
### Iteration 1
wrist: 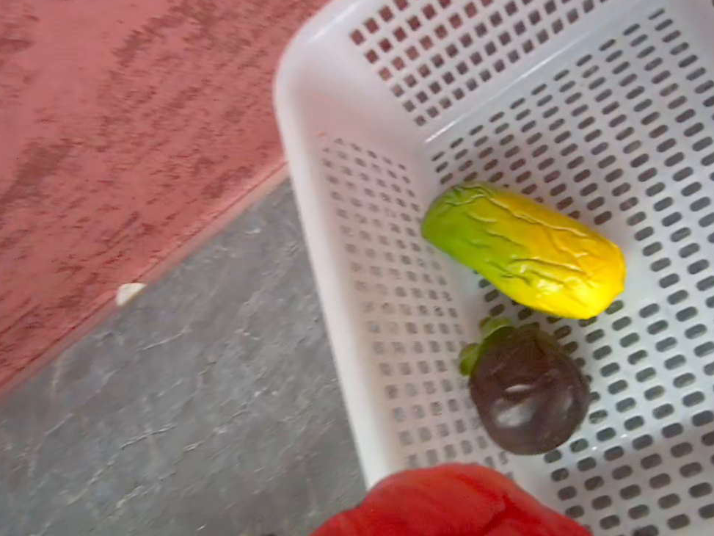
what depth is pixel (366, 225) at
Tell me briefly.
Its depth is about 281 mm.
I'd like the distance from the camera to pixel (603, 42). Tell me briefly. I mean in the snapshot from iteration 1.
Somewhere near 294 mm.

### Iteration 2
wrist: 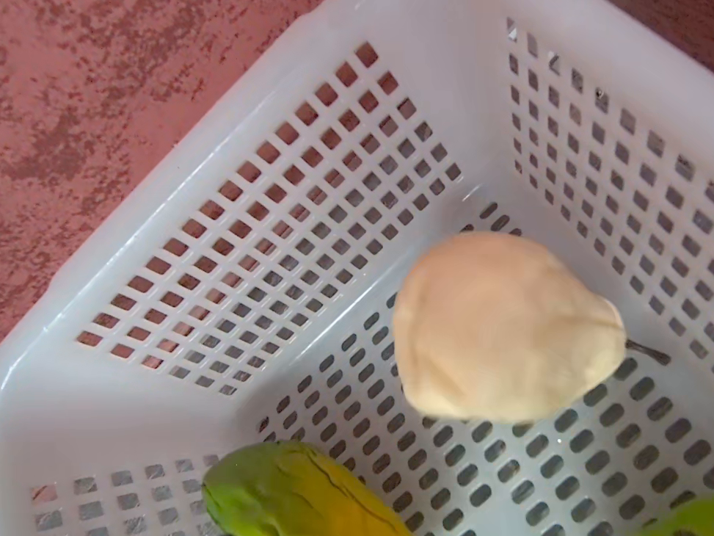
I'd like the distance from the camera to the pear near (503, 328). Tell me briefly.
Its depth is about 161 mm.
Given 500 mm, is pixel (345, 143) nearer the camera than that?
yes
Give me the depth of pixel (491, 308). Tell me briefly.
164 mm from the camera.
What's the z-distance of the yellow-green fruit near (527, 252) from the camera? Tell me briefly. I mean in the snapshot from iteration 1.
244 mm.

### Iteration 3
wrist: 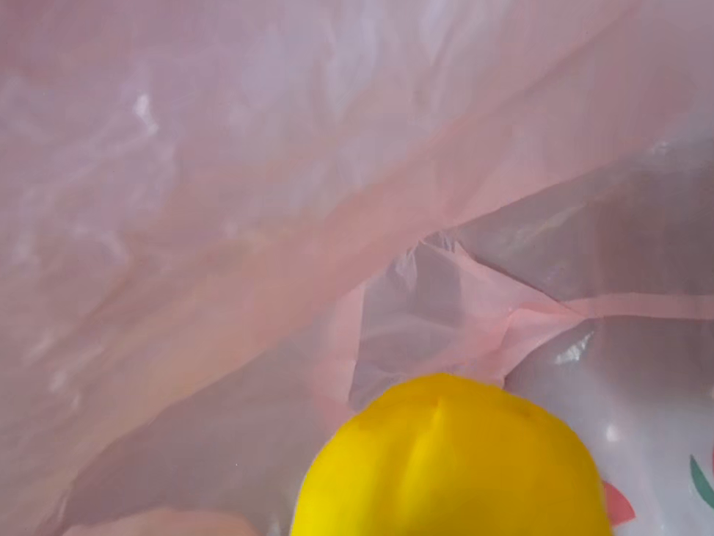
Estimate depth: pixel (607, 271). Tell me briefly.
Close to 209 mm.
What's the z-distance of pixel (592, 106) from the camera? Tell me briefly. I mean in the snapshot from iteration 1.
Looks like 289 mm.
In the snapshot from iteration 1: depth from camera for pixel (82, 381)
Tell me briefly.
Somewhere near 530 mm.

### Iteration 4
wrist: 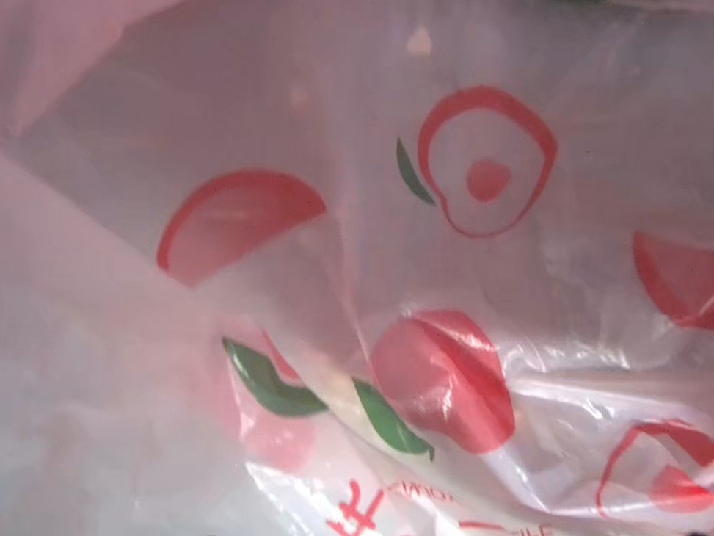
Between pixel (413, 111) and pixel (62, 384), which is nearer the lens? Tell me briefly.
The nearer one is pixel (413, 111).

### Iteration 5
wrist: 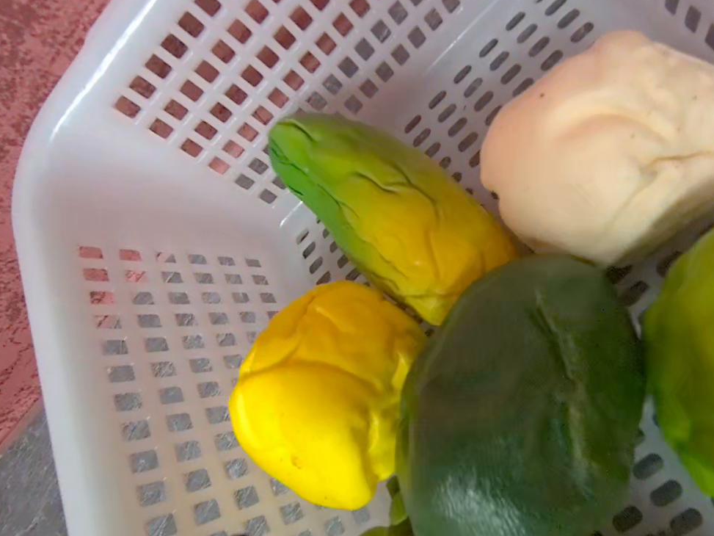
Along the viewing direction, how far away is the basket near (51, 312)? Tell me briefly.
It's about 192 mm away.
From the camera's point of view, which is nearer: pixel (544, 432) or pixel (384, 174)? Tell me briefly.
The closer one is pixel (544, 432).
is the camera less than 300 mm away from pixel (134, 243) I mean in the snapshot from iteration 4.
yes

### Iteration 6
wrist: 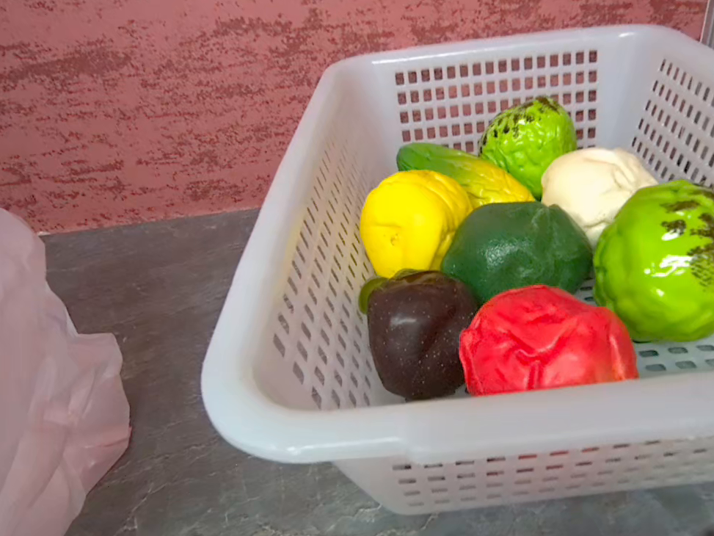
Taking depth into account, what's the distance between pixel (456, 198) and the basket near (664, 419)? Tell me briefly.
Roughly 175 mm in a straight line.
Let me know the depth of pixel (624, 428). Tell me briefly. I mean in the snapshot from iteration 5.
Maybe 118 mm.
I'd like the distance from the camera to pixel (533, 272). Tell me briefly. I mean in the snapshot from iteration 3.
That's 242 mm.
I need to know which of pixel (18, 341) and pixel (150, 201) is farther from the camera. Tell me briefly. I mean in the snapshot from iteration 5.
Pixel (18, 341) is the more distant one.
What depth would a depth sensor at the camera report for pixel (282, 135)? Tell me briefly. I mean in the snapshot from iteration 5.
It's 203 mm away.
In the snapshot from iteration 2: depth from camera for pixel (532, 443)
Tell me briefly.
200 mm.
